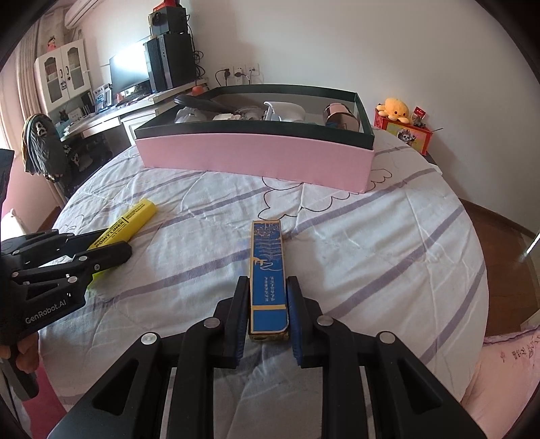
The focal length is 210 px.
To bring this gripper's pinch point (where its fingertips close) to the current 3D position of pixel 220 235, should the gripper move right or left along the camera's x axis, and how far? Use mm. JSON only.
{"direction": "left", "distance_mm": 35}

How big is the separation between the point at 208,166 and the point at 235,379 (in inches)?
7.98

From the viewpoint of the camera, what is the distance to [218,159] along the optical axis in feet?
0.676

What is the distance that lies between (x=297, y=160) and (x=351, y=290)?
0.398 feet

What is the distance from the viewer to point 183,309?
11.3 centimetres

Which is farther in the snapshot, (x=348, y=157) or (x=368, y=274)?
(x=348, y=157)

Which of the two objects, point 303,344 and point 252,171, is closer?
point 303,344

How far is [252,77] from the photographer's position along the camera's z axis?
1.052 meters

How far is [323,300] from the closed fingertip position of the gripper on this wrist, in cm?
3.6

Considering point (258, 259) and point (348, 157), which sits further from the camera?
point (348, 157)

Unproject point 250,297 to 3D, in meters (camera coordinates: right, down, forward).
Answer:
(-0.008, 0.033, 0.101)

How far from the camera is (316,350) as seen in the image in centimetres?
6.4

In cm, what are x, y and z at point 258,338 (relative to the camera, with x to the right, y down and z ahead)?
(-0.4, 5.3, 9.3)

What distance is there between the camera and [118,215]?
17.8cm

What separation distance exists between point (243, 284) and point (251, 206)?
0.280 ft

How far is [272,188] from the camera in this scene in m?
0.189

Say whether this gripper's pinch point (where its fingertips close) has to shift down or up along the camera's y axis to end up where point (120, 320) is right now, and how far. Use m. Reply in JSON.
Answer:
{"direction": "down", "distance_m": 0.023}

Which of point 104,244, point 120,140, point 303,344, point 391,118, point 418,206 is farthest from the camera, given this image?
point 120,140

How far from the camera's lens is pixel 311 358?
0.206 ft

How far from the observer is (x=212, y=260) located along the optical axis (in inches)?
5.45

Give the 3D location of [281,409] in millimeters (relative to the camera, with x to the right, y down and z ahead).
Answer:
(8, 85, 72)

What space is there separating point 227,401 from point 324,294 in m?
0.080

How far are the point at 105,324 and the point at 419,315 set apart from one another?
20.7 cm

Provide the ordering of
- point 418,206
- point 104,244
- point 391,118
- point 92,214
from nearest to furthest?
point 104,244, point 418,206, point 92,214, point 391,118

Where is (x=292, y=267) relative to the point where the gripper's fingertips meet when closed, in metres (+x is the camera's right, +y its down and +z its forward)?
(0.016, -0.014, 0.001)

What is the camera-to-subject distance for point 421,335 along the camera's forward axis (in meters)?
0.087

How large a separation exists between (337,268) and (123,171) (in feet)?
0.991
